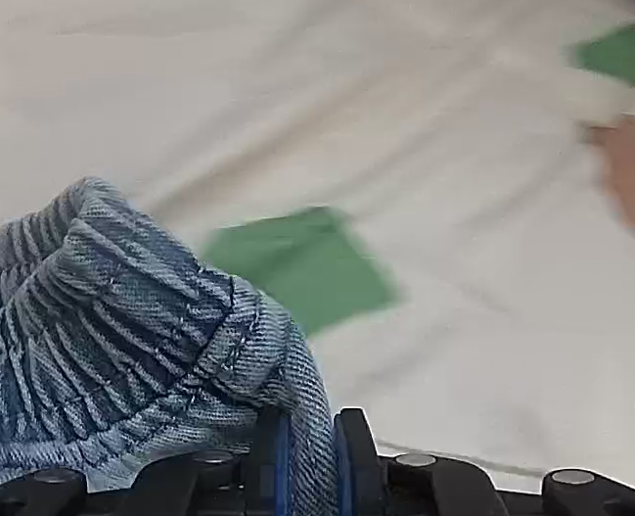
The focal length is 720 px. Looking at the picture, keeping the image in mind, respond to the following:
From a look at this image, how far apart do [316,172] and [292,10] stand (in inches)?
3.00

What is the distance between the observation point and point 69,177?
0.770 ft

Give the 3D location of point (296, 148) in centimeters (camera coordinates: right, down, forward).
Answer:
(-0.7, -3.9, 25.6)

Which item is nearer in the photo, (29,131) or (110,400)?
(110,400)

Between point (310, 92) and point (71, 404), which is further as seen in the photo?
point (310, 92)

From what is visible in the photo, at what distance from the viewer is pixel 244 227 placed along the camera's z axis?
239 millimetres

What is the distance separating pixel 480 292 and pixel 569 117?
0.097 metres

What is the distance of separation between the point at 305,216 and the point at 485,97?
0.098m

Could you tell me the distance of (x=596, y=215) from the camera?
0.281 meters

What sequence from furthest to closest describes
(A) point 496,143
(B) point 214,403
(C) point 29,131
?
(A) point 496,143
(C) point 29,131
(B) point 214,403

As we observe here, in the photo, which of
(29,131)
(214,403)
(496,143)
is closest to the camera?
(214,403)

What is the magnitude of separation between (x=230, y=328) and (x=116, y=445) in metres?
0.033

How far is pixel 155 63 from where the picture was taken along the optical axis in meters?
0.260

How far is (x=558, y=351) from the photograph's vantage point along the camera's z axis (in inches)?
10.08

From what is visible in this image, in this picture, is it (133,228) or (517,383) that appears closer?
(133,228)

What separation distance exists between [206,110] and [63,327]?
5.38 inches

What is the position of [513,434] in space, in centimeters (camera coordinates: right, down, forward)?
(6.7, 6.1, 24.1)

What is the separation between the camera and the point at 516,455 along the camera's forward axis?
0.239 m

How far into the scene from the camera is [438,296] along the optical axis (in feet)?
0.819

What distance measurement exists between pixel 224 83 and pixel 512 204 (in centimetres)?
11.7

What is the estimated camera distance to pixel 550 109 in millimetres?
295

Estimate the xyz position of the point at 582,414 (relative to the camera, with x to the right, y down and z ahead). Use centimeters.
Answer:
(9.6, 5.7, 25.0)

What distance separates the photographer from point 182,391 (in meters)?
0.133
